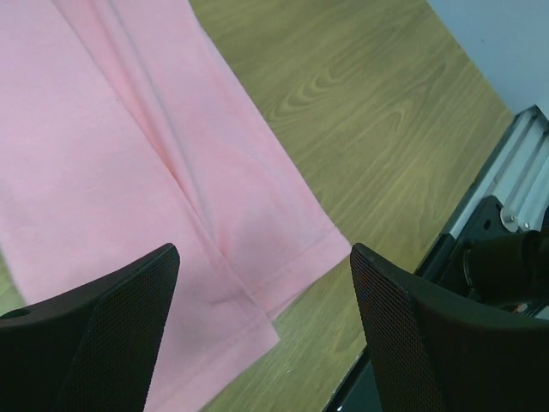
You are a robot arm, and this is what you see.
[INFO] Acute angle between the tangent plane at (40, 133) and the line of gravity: 88 deg
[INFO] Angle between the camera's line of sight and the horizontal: 60 deg
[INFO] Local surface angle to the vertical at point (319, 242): 52 deg
